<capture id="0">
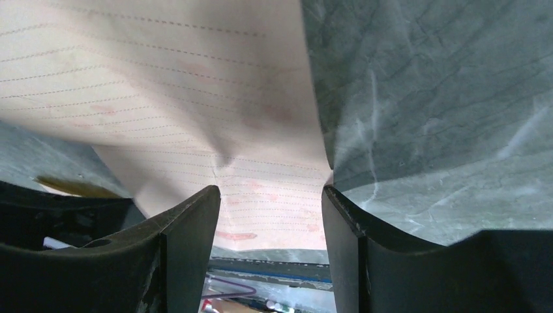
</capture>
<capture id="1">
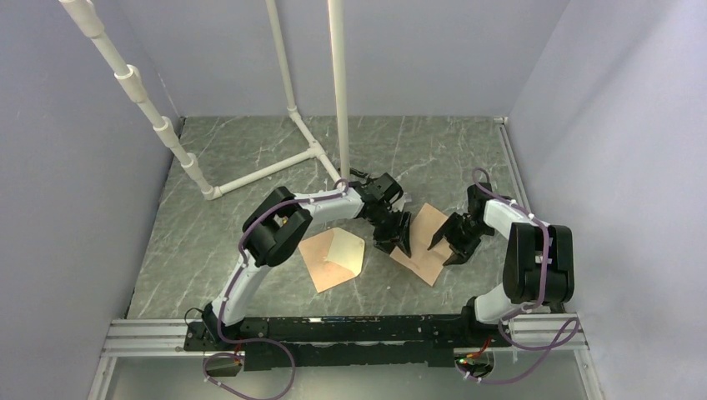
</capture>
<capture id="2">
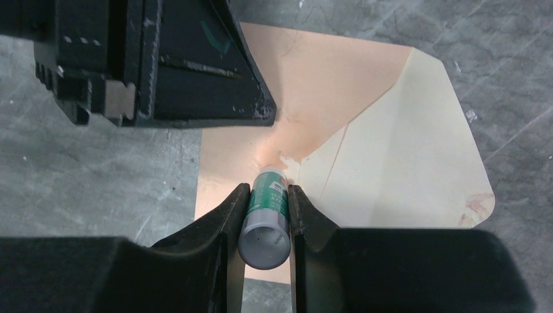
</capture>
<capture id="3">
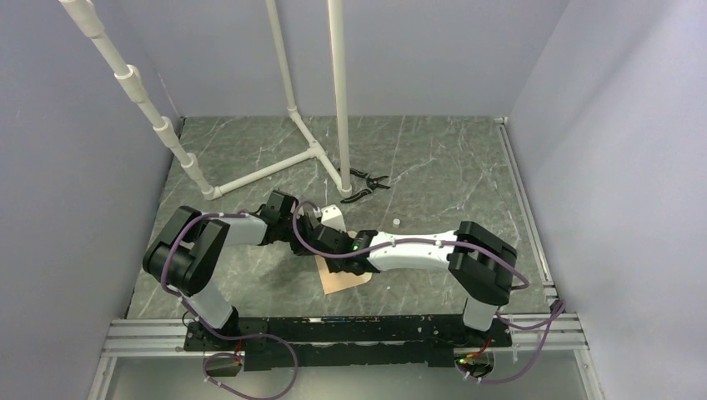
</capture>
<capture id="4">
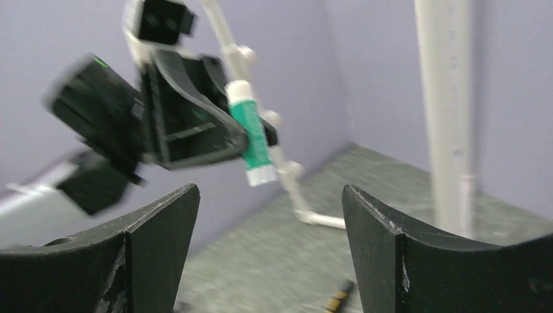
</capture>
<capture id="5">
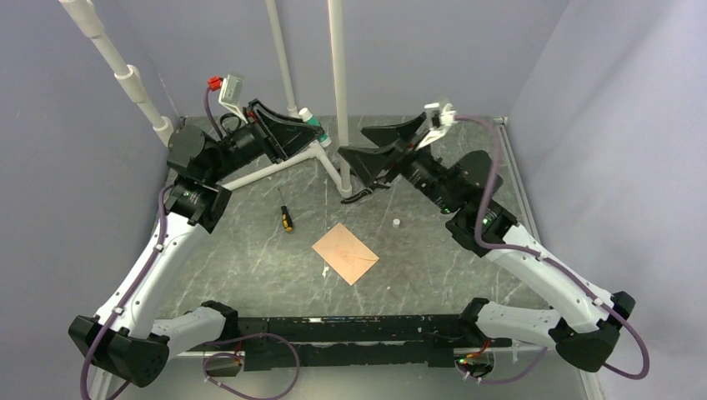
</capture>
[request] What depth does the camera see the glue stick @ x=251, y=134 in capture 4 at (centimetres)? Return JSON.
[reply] {"estimate_cm": 19.3}
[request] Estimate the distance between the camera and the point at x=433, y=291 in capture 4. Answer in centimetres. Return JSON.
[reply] {"estimate_cm": 6.2}
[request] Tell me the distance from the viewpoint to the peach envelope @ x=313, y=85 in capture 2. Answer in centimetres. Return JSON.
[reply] {"estimate_cm": 16.2}
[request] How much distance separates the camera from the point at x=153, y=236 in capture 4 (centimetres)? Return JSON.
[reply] {"estimate_cm": 9.9}
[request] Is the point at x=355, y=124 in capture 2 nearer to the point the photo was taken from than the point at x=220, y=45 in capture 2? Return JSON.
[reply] {"estimate": false}
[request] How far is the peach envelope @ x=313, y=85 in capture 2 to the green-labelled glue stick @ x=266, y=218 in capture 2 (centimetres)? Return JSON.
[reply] {"estimate_cm": 8.8}
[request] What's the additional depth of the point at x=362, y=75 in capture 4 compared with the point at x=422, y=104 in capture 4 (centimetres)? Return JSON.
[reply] {"estimate_cm": 13.1}
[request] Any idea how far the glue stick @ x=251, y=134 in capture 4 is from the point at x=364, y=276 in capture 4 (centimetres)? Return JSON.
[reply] {"estimate_cm": 11.6}
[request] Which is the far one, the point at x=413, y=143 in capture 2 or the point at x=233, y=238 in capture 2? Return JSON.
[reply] {"estimate": "point at x=413, y=143 in capture 2"}
